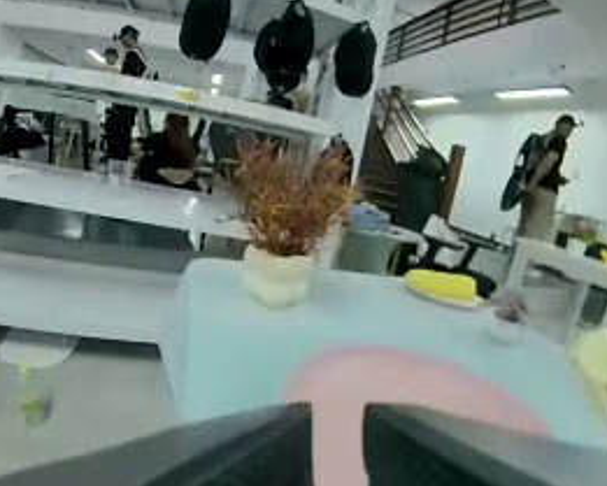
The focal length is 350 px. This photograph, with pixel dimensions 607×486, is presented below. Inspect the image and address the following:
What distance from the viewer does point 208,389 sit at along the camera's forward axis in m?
0.313

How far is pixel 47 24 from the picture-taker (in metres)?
4.722

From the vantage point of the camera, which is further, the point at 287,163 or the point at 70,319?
the point at 70,319

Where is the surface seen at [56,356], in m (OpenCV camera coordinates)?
(-0.914, 0.424, 1.140)

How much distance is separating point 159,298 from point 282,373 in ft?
4.045

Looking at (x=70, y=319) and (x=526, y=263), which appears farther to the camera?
(x=526, y=263)

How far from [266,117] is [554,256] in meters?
1.307

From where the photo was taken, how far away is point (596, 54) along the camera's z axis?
112.80 inches

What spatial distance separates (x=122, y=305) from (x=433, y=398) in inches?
50.76

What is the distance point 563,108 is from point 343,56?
429.3cm

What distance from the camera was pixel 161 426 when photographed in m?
0.996

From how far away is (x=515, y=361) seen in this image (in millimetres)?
473

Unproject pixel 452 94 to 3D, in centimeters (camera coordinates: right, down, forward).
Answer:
(246.6, -249.7, 525.1)

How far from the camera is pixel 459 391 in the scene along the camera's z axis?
0.348 metres

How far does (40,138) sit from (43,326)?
1897 mm

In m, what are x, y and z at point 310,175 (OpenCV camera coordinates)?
(0.009, -0.093, 0.478)

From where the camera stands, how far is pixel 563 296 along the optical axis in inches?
80.92

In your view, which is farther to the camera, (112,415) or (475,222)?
(475,222)

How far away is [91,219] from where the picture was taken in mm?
2015

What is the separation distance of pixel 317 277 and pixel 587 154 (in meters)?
4.450

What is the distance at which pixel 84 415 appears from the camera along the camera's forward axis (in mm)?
944

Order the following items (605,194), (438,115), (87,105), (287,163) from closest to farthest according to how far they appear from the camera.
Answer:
1. (287,163)
2. (87,105)
3. (605,194)
4. (438,115)

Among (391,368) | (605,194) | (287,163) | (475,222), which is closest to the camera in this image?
(391,368)
